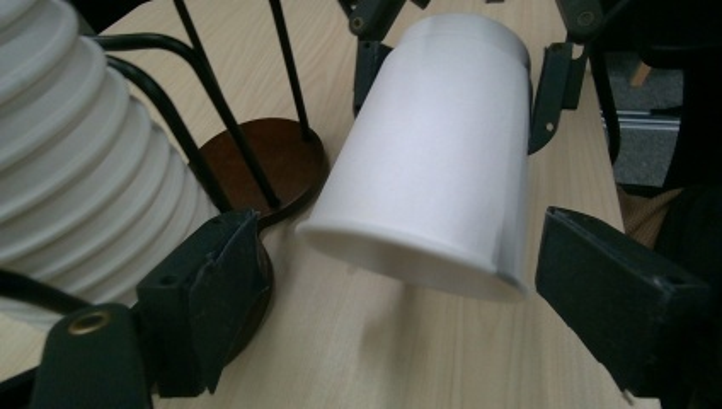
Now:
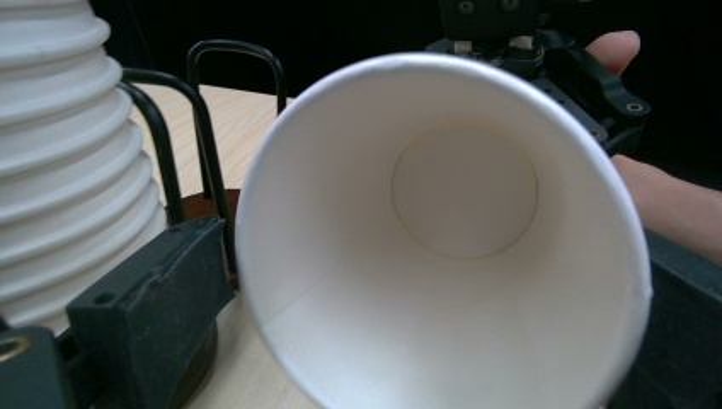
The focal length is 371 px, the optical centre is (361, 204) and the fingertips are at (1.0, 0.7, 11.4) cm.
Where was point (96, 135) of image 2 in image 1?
[106, 135]
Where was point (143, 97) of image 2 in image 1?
[136, 72]
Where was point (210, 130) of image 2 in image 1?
[214, 83]
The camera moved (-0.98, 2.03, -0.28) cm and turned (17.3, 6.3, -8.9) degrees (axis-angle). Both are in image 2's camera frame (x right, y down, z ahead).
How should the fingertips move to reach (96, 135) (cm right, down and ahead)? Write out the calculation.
In image 1: (106, 135)
Lens distortion: small
With the camera's turn undone = (106, 135) rotated by (-17.3, -6.3, 8.9) degrees = (55, 202)
Parallax in y = 202 - 135 = 67 px
Pixels from centre = 202 - 204 = -2 px
Depth = (focal length · move down - pixels from centre · move ahead) / parallax = (371 · 2.03 - (-2) · (-0.28)) / 67 = (753.13 - 0.56) / 67 = 752.57 / 67 = 11.2 cm
Right of the camera = (x - centre x) · depth / focal length = (96 - 361) · 11.2 / 371 = -8.0 cm
Down from the camera = (y - centre y) · depth / focal length = (135 - 204) · 11.2 / 371 = -2.1 cm
From the fingertips = (right, down, depth) - fingertips = (-8.0, -2.1, 11.2) - (1.0, 0.7, 11.4) = (-9.0, -2.8, -0.2) cm
Between the fingers? no
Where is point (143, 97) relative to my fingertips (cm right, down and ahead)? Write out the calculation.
In image 1: (136, 72)
Lens distortion: small
With the camera's turn undone = (136, 72) rotated by (-17.3, -6.3, 8.9) degrees = (111, 148)
Parallax in y = 148 - 97 = 51 px
Pixels from centre = 148 - 204 = -56 px
Depth = (focal length · move down - pixels from centre · move ahead) / parallax = (371 · 2.03 - (-56) · (-0.28)) / 51 = (753.13 - 15.68) / 51 = 737.45 / 51 = 14.5 cm
Right of the camera = (x - centre x) · depth / focal length = (143 - 361) · 14.5 / 371 = -8.5 cm
Down from the camera = (y - centre y) · depth / focal length = (97 - 204) · 14.5 / 371 = -4.2 cm
From the fingertips = (right, down, depth) - fingertips = (-8.5, -4.2, 14.5) - (1.0, 0.7, 11.4) = (-9.5, -4.9, 3.1) cm
Between the fingers? no
